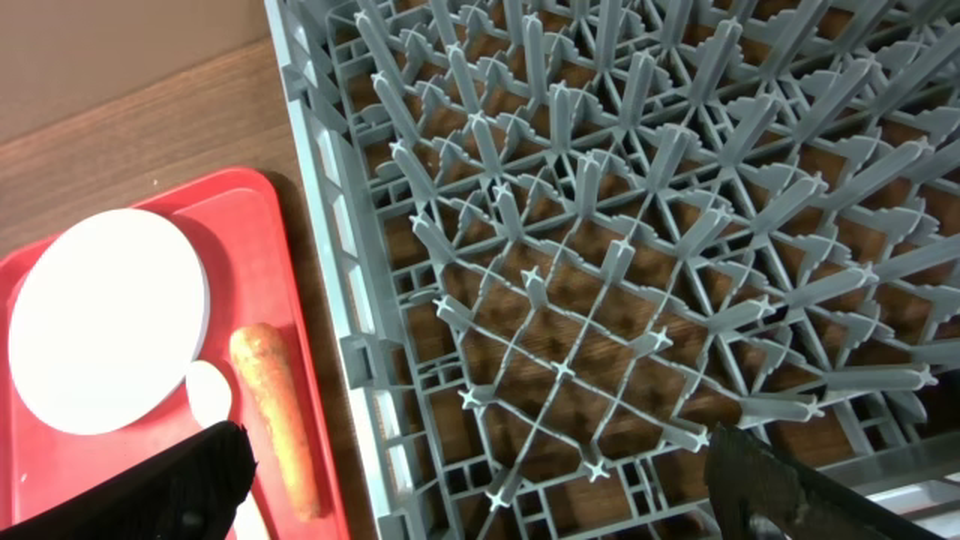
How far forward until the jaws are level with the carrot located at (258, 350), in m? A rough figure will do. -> The carrot located at (258, 350) is 0.22 m ahead.
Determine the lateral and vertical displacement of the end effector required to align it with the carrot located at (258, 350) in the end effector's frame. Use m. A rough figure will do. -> To line the gripper up with the carrot located at (258, 350) in its own frame, it should move 0.16 m to the left and 0.13 m down.
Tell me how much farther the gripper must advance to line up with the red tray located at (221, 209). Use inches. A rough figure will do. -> 13 in more.
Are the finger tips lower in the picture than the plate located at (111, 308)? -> Yes.
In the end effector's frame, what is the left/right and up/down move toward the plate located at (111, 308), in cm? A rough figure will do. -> The sideways and vertical offset from the gripper's axis to the plate located at (111, 308) is 31 cm to the left and 13 cm down.
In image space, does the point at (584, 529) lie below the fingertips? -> Yes.
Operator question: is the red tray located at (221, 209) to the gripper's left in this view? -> yes
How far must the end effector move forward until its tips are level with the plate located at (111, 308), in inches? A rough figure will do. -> Around 11 in to go.
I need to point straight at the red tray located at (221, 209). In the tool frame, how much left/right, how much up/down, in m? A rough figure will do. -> The gripper should go 0.22 m to the left and 0.06 m down.
